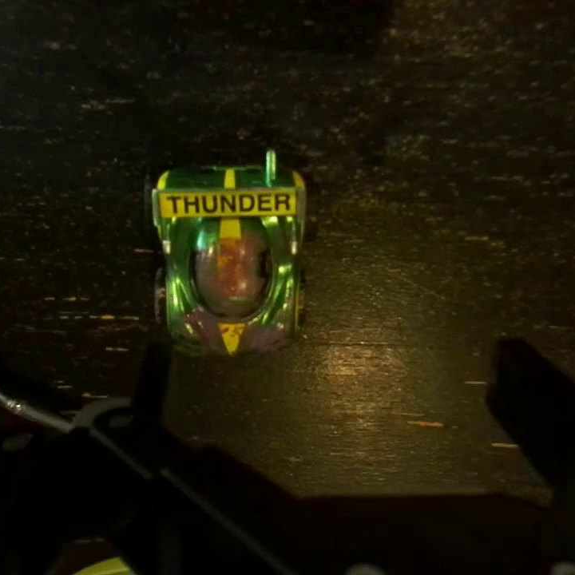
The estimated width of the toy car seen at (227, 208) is 5.0 centimeters.
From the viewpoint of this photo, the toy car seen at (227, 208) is 20.6 centimeters away.
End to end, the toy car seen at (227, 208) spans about 7.0 centimeters.
